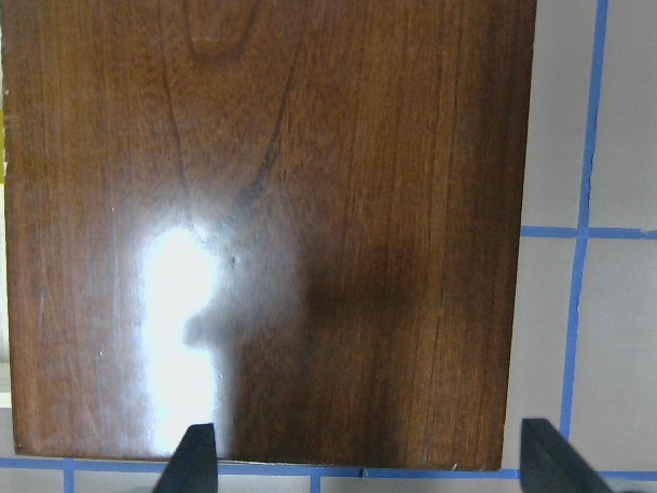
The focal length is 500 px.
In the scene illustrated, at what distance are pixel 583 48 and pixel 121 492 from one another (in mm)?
607

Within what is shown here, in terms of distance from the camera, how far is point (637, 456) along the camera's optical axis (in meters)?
0.494

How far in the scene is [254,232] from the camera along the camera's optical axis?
0.821 feet

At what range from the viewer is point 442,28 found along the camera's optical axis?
24.1 centimetres

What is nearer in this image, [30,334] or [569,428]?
[30,334]

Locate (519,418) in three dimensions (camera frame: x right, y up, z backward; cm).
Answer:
(18.7, -16.8, -48.8)

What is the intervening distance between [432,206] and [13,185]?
207mm

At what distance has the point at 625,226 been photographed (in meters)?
0.470

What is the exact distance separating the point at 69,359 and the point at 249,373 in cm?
9.2

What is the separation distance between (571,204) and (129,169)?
1.290 ft

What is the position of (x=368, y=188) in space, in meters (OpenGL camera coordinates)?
(0.020, 0.029, -0.249)

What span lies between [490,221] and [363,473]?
0.335 meters

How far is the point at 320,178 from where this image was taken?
9.76 inches

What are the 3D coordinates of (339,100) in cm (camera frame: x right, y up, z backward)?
(0.5, 7.1, -24.4)

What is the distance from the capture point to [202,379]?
258mm

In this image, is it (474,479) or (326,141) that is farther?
(474,479)

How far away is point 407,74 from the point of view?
0.798 feet

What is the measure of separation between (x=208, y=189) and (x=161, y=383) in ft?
0.339

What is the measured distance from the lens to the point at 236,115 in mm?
244

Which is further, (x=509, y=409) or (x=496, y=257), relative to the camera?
(x=509, y=409)

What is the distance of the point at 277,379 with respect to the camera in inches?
10.17
